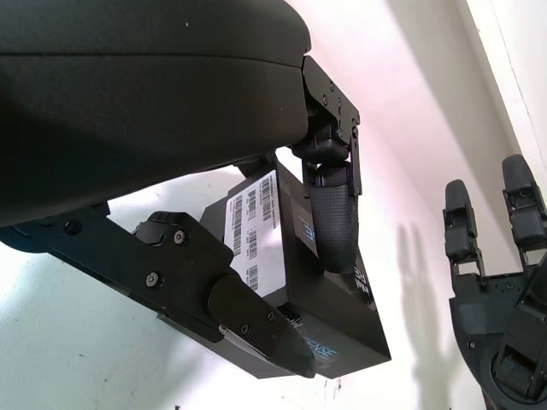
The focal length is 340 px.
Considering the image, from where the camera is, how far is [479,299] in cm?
28.0

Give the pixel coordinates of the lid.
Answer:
(295, 256)
